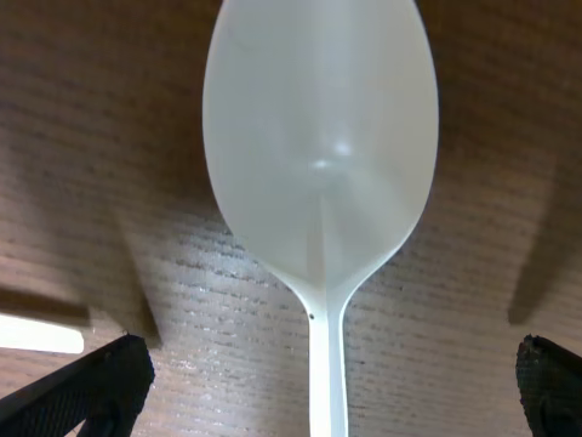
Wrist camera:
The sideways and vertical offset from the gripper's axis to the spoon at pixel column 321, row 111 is 0mm to the left and 59mm up.
